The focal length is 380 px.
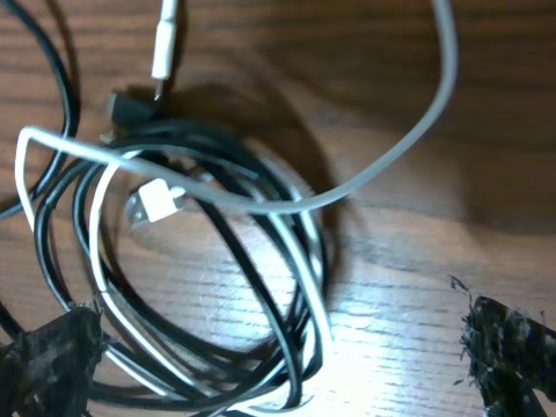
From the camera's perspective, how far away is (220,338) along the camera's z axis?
15.3 centimetres

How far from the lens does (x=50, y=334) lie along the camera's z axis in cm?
7.1

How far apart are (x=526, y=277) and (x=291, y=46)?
0.339ft

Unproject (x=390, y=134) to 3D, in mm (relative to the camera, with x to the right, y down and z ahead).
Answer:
(35, -23, 117)

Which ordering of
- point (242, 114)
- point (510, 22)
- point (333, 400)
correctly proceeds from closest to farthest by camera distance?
point (510, 22), point (242, 114), point (333, 400)

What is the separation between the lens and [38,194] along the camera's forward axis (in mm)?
156

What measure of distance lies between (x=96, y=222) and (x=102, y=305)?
0.130ft

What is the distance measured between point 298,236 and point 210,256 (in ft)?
0.12

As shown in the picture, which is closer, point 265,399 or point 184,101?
point 184,101

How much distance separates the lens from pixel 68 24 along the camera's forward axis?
0.438 ft

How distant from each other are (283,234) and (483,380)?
0.07 metres

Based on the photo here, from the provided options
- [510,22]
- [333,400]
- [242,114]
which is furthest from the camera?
[333,400]

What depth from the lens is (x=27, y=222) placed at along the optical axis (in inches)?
6.42

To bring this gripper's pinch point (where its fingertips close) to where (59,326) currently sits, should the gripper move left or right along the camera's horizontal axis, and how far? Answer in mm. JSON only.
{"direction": "left", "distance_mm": 42}

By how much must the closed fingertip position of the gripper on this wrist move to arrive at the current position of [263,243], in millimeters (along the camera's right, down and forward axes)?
(-4, -22, 42)

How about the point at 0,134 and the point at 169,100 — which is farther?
the point at 0,134

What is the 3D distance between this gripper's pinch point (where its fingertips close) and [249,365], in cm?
6.7

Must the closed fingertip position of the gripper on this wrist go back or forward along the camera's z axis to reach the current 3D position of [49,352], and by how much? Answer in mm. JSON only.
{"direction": "back", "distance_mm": 27}

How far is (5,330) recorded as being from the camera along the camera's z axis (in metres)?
0.18

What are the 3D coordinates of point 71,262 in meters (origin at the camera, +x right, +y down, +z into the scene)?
(-0.091, 0.024, 0.163)

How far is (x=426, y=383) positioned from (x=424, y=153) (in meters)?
0.08

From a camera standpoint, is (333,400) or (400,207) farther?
(333,400)

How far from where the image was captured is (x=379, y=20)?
110mm

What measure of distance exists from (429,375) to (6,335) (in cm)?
19.8

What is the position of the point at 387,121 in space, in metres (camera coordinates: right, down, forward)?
(0.034, -0.027, 0.116)

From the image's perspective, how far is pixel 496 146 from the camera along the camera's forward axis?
0.11m

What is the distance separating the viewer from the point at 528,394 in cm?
7.9
